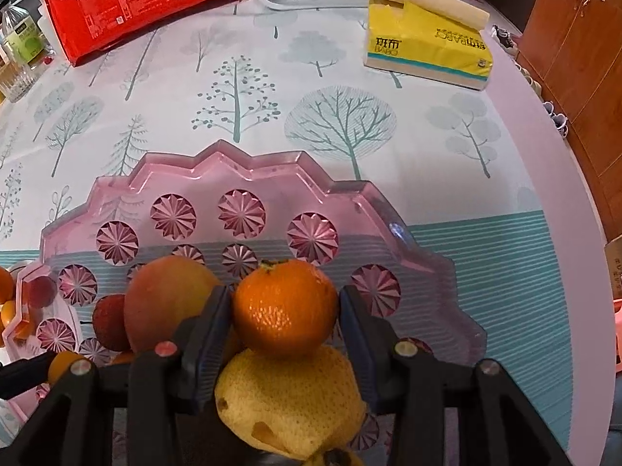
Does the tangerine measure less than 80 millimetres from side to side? Yes
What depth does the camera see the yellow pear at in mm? 102 millimetres
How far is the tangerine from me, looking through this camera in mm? 103 millimetres
